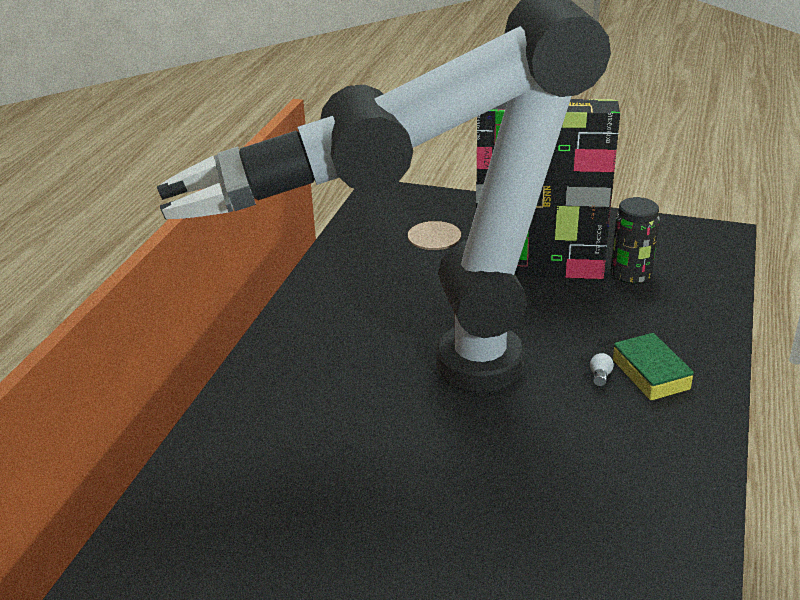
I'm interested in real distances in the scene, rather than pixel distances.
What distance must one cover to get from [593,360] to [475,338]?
0.545 ft

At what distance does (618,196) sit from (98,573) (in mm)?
2287

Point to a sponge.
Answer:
(652, 366)

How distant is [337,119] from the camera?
1095 millimetres

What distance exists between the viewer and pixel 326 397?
1.300 m

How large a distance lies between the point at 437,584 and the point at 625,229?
0.654 meters

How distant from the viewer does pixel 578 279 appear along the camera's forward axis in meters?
1.520

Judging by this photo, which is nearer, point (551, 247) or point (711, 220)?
point (551, 247)

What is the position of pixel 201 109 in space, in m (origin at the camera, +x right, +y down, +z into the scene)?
(-0.749, -0.719, 3.695)

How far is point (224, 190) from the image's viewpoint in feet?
3.593

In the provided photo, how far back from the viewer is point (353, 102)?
1.101m

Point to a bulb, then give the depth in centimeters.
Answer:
[601,368], 129.5 centimeters

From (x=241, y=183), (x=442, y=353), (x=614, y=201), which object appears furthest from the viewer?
(x=614, y=201)

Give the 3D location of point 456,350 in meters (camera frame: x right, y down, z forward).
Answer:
(0.076, 0.068, 1.317)

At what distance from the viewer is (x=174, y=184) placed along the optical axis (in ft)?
3.669

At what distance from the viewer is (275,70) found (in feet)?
13.161

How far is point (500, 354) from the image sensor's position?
4.279 feet

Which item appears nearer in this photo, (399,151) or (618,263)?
(399,151)

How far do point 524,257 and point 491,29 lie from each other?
10.056 feet
